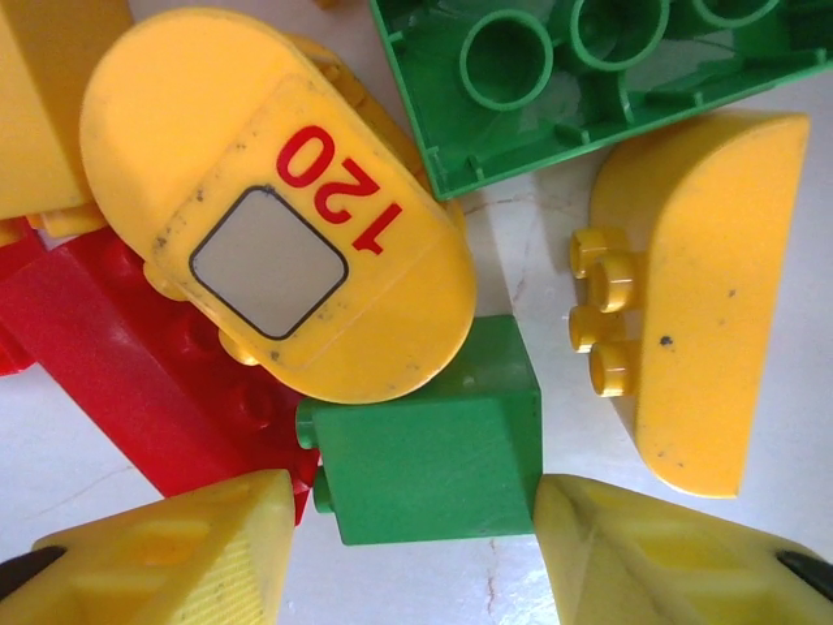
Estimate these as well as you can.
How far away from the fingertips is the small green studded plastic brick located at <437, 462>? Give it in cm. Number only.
0.8
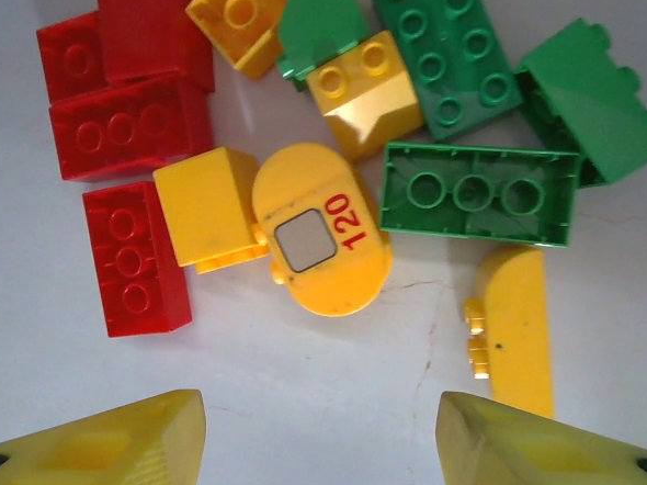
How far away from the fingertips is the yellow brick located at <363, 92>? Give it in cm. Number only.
10.4
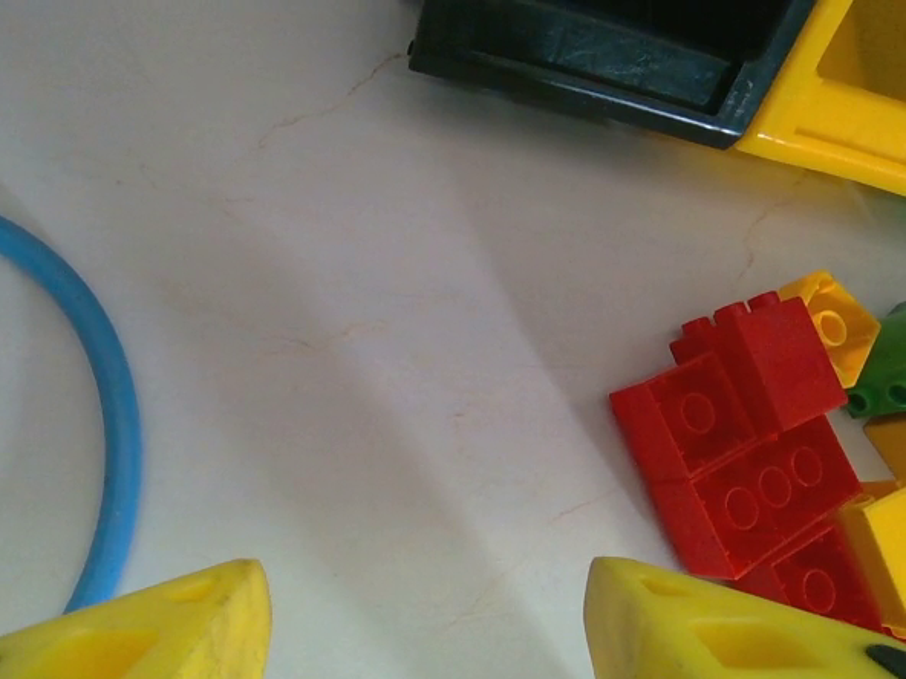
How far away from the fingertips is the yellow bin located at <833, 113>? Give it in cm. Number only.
22.2
